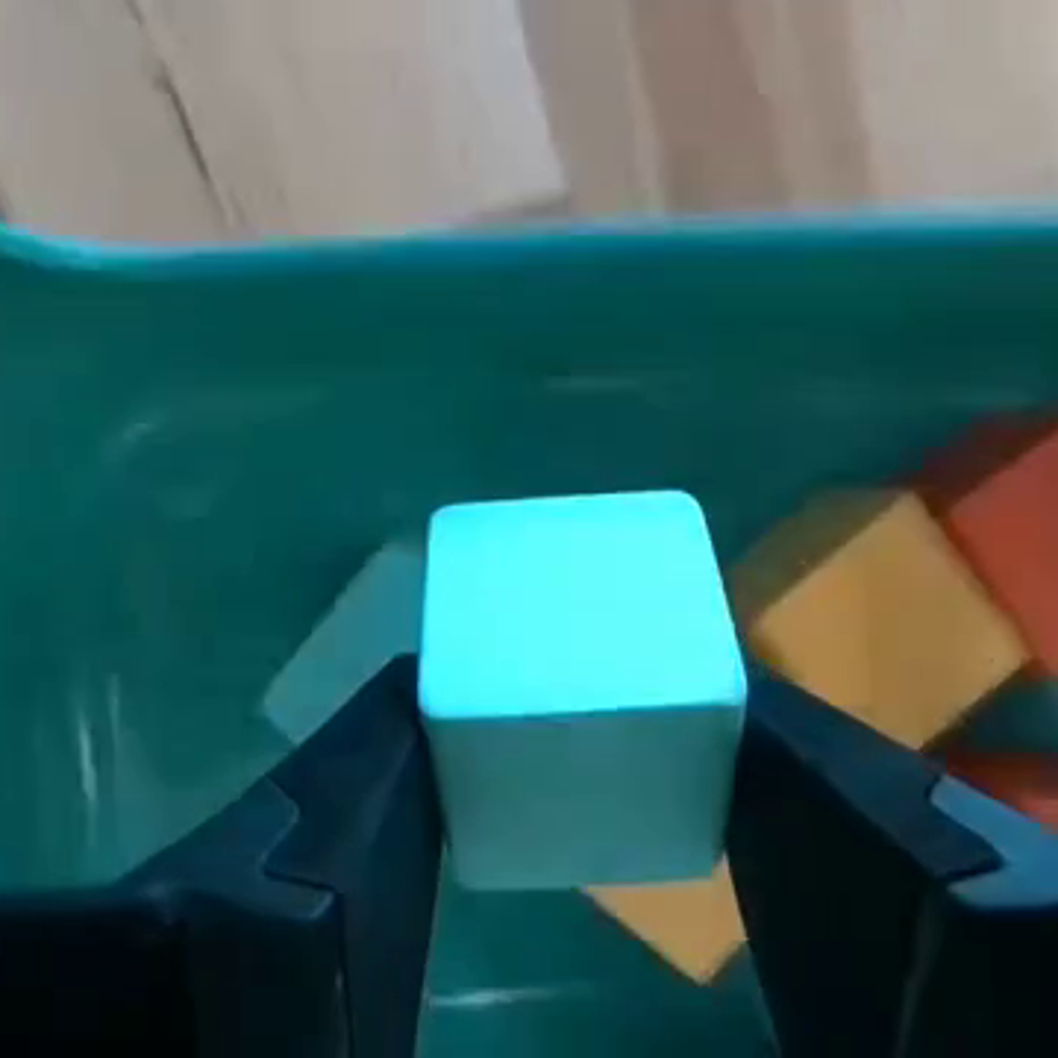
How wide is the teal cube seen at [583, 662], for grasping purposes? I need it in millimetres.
29 mm
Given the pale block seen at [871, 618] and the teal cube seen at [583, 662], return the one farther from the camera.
the pale block
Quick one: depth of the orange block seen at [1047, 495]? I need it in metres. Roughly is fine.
0.14 m
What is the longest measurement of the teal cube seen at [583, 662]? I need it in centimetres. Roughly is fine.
4 cm
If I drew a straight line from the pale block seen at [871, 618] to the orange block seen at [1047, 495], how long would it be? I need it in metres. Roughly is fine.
0.03 m
